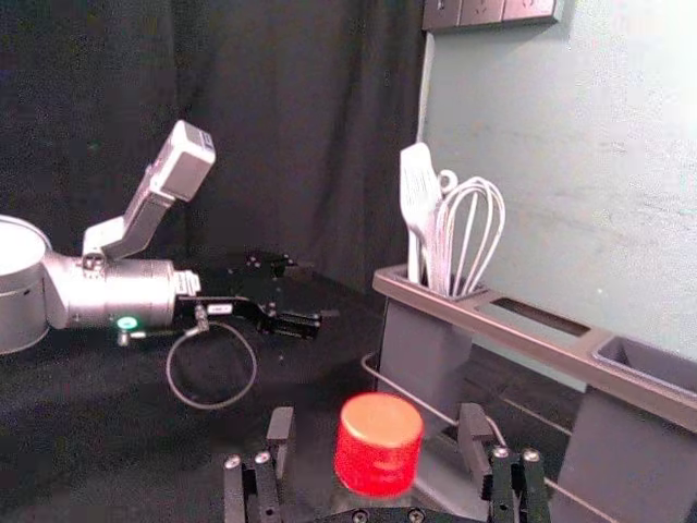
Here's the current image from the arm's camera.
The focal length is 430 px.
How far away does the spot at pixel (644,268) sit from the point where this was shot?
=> 26.9 in
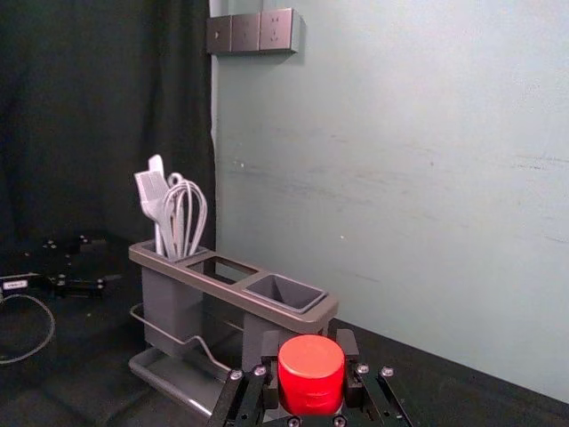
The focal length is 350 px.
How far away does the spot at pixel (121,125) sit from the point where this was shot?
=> 34.0 in
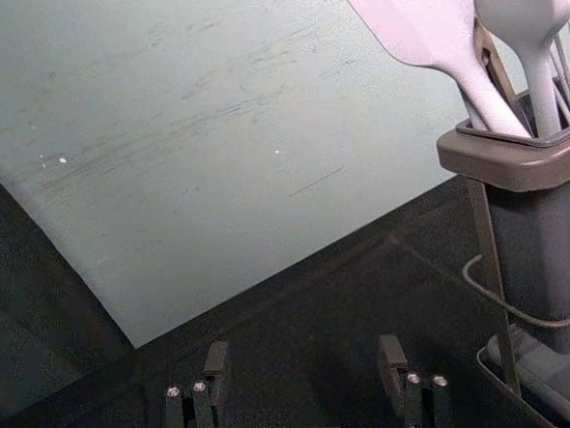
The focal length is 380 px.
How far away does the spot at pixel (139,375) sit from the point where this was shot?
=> 14.4 in
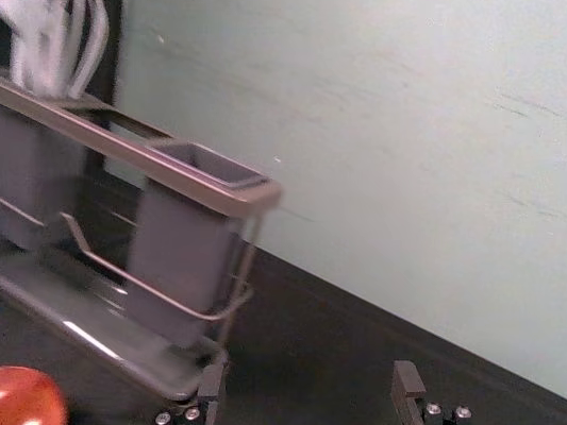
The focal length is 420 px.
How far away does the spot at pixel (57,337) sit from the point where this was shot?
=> 11.8 in
